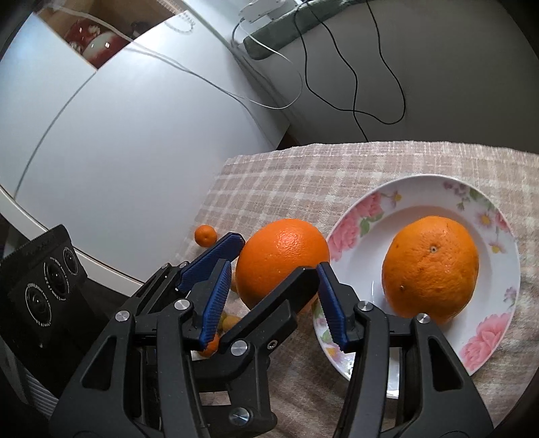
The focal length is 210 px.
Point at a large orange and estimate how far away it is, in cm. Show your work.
Location: (285, 245)
Endpoints: (235, 281), (318, 230)
Apparent span = sqrt((318 - 235)**2 + (281 - 230)**2) = 97 px
Actual span ~ 6.5 cm
Distance = focal length * actual span / apparent span = 210 * 6.5 / 97 = 14.1 cm
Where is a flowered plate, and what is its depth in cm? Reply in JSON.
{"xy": [360, 239], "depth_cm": 17.3}
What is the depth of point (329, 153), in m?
0.283
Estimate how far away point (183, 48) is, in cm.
36.2
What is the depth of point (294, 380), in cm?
14.7
